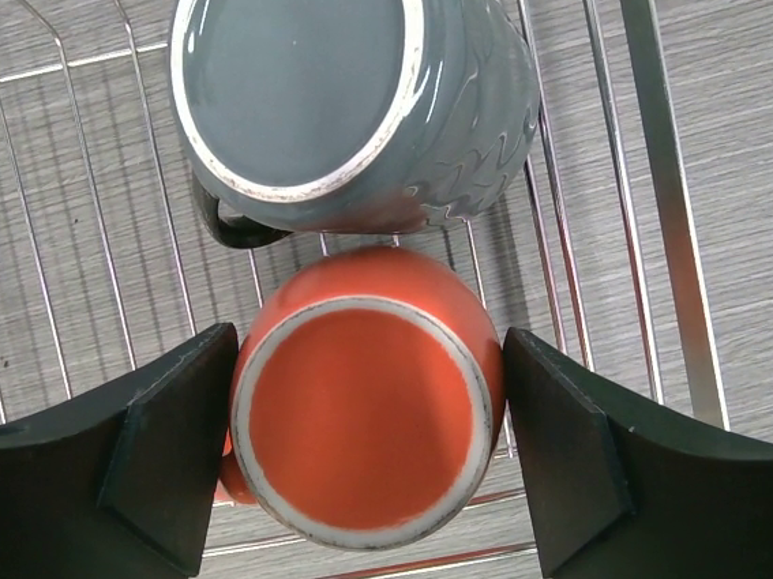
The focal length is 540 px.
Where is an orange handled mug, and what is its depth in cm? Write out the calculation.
Location: (370, 398)
Endpoints: (235, 378), (501, 416)
Apparent size = sqrt((501 - 235)^2 + (416 - 378)^2) = 269 px
Actual size ≈ 5.8 cm
Distance = focal length * actual size / apparent size = 540 * 5.8 / 269 = 11.6 cm
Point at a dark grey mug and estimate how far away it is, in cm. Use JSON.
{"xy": [355, 89], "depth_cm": 11.8}
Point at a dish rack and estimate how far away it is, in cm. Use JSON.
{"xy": [82, 266], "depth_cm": 24.7}
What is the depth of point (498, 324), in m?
0.241
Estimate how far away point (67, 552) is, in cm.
6.9
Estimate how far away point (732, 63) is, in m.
0.232
